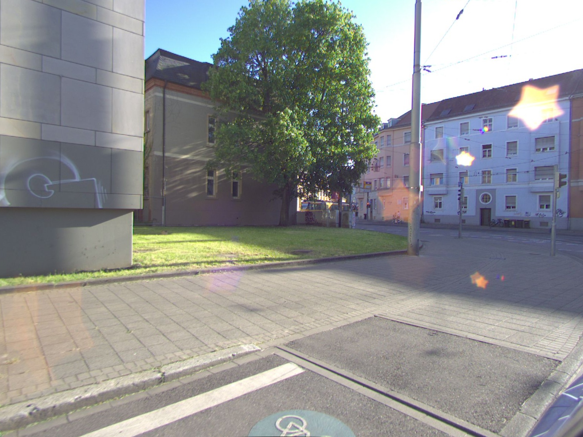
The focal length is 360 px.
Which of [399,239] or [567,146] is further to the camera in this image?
[567,146]

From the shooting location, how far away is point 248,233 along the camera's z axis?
58.9ft

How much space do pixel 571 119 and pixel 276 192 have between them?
3676 cm

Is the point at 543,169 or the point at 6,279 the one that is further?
the point at 543,169

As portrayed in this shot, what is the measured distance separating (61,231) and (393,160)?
5716cm

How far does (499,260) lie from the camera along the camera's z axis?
39.8ft

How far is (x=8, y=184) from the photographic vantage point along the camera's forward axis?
22.1 ft

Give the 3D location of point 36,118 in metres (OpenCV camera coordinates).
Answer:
(-5.01, -1.90, 6.98)

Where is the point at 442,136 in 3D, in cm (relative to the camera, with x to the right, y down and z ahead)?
(2195, -1154, 5289)

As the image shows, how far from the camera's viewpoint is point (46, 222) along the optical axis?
7.31 metres

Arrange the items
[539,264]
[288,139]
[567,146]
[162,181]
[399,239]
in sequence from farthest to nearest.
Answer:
[567,146], [162,181], [288,139], [399,239], [539,264]

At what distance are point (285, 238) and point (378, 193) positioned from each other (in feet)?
168

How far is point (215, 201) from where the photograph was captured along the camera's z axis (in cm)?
2802

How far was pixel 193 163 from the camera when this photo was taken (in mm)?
26686

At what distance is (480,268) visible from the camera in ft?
33.7

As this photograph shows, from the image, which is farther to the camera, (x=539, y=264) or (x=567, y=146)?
(x=567, y=146)

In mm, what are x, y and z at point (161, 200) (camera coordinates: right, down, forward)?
(-9114, -1200, 25229)

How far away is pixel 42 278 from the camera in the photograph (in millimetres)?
6728

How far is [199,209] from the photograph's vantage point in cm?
2718

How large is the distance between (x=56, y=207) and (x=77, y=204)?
39 centimetres

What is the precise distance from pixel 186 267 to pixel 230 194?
2110 cm

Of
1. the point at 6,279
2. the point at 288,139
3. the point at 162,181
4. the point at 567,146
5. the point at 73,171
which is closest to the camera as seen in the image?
the point at 6,279

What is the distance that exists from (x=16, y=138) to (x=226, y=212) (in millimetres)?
21939
